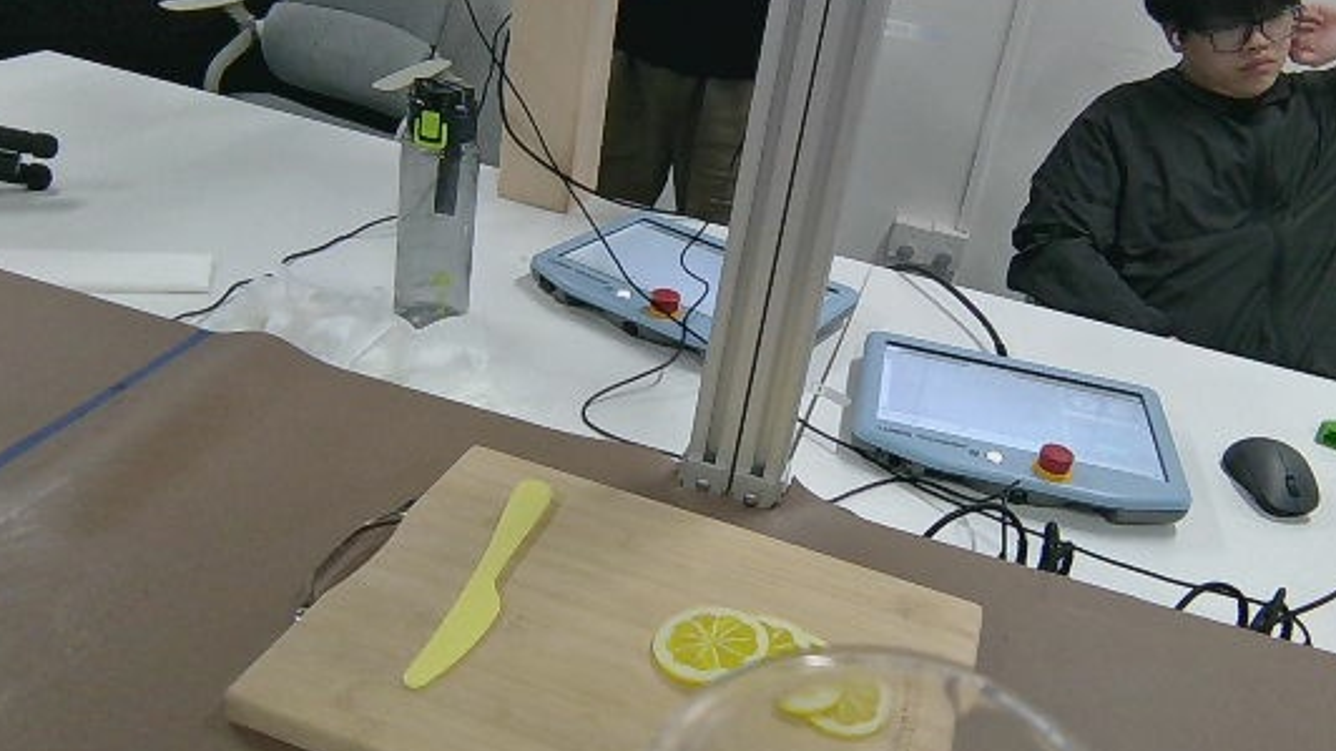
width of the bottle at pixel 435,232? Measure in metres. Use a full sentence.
The width across the bottle at pixel 435,232 works out to 0.067 m.
